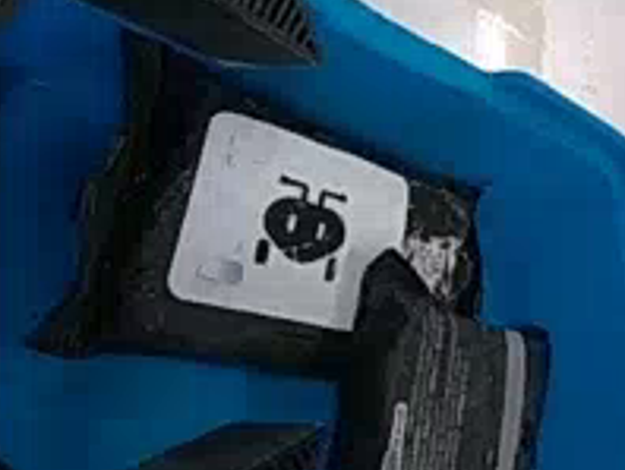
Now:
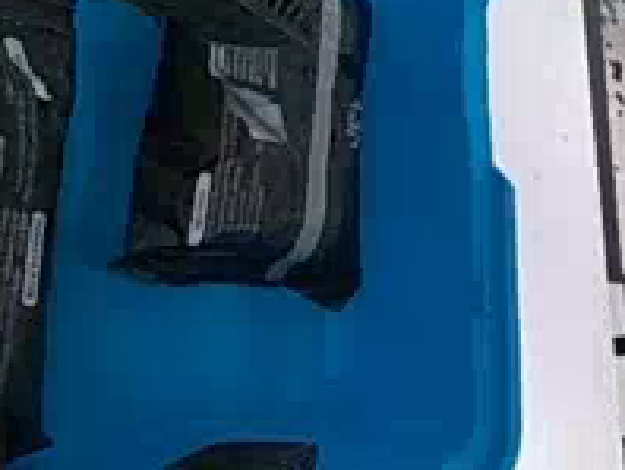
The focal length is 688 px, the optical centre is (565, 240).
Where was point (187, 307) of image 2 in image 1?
out of view
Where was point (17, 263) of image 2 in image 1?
out of view
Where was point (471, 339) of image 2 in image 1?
out of view
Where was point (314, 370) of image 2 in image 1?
out of view
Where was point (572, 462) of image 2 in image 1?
out of view
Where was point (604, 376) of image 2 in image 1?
out of view
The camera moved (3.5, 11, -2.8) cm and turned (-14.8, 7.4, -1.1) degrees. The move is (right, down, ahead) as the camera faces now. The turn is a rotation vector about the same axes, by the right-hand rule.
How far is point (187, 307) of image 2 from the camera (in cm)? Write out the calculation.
Match in image 1: out of view, so can't triangulate
Depth by eye ≈ 23.3 cm
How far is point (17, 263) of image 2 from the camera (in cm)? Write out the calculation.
Match in image 1: out of view, so can't triangulate
Depth by eye ≈ 17.4 cm
